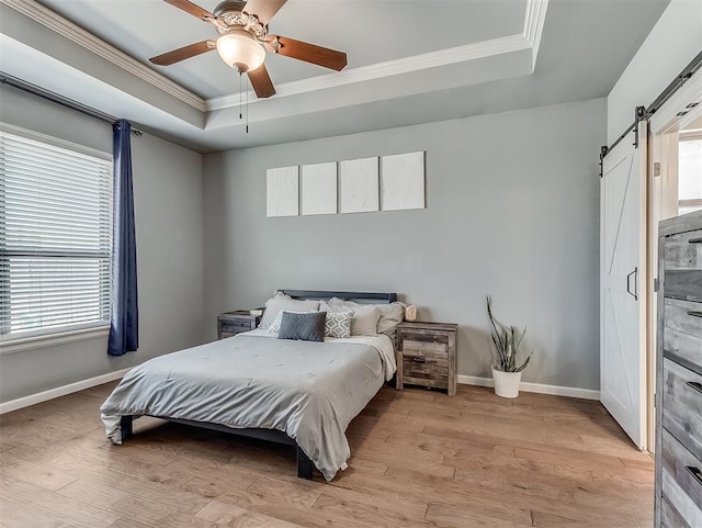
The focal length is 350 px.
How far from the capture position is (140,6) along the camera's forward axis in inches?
102

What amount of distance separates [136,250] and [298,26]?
3055 millimetres

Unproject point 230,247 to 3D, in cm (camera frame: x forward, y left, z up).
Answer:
(496, 171, 23)

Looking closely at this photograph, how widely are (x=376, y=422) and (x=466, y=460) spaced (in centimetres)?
80

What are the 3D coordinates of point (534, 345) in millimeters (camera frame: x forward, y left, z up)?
(3561, -1875, -828)

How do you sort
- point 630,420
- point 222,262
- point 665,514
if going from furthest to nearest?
point 222,262
point 630,420
point 665,514

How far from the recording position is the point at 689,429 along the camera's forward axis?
114 cm

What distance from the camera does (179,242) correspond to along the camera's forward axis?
4742 mm

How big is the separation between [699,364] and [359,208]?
3.42 meters

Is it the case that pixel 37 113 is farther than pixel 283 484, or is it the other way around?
pixel 37 113

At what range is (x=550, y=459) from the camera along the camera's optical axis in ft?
7.54

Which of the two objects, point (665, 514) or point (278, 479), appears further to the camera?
point (278, 479)

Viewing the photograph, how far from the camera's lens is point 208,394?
2.32 m

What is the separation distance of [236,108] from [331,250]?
6.50 ft

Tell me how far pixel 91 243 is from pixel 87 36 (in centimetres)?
198

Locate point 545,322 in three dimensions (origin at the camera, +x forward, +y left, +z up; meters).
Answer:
(3.53, -1.97, -0.59)

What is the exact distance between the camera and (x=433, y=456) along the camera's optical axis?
7.68ft

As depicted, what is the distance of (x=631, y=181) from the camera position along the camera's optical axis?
2490 millimetres

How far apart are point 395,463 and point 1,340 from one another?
11.4 ft

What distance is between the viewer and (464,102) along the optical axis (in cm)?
343

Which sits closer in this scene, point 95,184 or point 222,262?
point 95,184

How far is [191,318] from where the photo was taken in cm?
489

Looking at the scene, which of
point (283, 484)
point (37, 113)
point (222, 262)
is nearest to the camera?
point (283, 484)
